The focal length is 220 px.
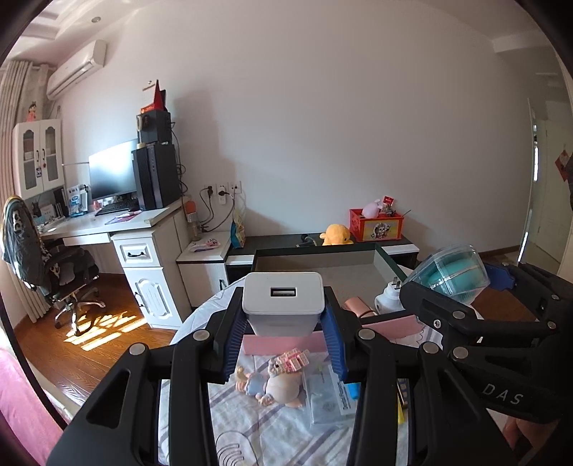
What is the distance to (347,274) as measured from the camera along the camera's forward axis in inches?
18.07

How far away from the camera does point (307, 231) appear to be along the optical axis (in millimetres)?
1518

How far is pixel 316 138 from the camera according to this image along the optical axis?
4.288 ft

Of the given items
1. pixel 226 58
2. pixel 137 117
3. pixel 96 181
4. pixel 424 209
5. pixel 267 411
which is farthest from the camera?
pixel 424 209

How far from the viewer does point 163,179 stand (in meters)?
1.102

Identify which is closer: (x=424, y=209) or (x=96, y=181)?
(x=96, y=181)

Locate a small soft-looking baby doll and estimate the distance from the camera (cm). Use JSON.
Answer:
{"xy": [271, 384], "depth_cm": 20.5}

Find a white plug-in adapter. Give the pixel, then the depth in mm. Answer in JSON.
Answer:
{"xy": [388, 297], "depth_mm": 315}

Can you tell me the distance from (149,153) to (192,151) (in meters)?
0.363

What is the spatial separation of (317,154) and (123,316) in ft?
5.913

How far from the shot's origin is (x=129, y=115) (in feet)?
3.859

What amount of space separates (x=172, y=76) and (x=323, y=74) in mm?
1047

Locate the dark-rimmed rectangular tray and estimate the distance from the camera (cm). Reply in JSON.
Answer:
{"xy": [315, 251], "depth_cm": 48.1}

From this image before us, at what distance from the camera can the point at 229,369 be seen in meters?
0.067

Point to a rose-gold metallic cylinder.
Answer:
[356,306]

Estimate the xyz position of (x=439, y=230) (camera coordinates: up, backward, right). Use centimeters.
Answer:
(4.7, -153.7, 135.0)

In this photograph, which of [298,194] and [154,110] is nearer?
[154,110]

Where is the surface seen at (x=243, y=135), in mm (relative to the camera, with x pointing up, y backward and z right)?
(636, -1290, -242)

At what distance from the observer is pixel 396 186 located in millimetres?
1415

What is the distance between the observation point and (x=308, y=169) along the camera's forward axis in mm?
1375

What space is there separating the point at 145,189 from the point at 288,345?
1.168 metres
